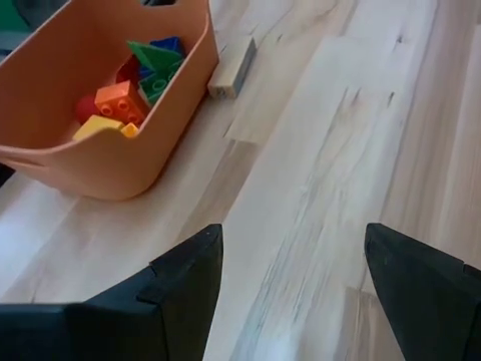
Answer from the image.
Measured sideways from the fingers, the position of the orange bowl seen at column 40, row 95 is 8.1in left.
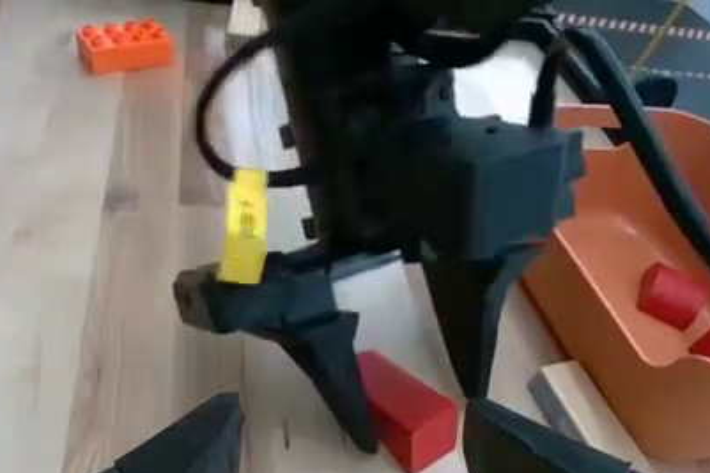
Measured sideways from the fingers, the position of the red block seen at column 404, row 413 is 1.3in right.
